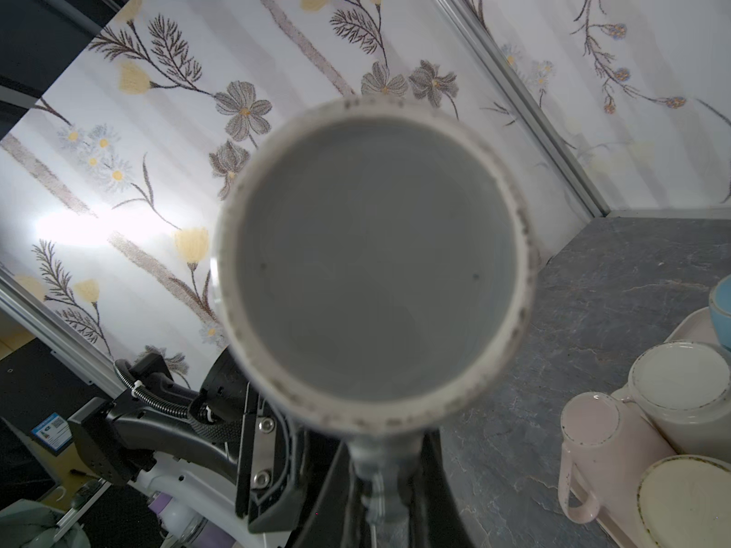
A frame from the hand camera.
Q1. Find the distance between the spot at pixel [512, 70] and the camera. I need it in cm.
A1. 61.4 centimeters, roughly.

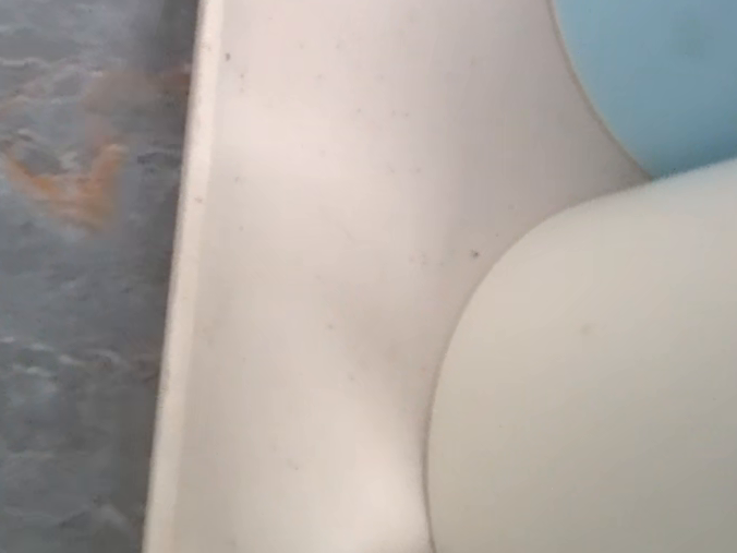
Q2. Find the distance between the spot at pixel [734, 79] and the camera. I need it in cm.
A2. 12.7 centimeters, roughly.

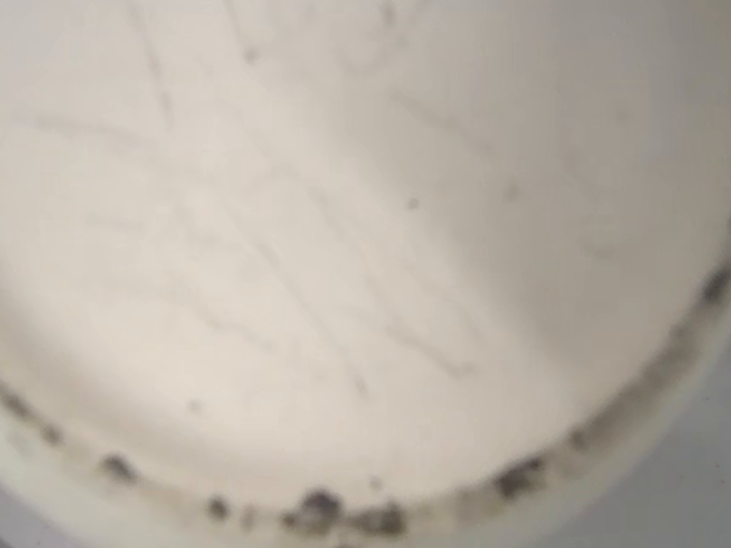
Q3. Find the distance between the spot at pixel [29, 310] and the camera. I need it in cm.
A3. 4.1 centimeters, roughly.

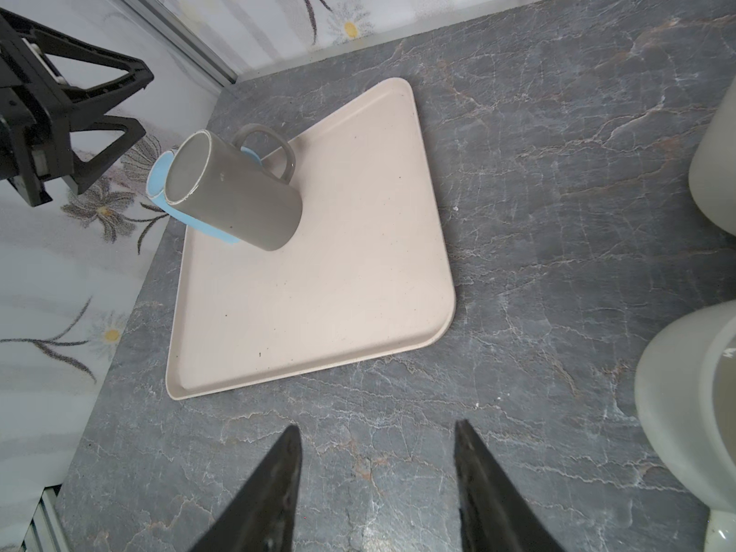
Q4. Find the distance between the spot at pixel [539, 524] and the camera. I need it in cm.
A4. 6.3 centimeters, roughly.

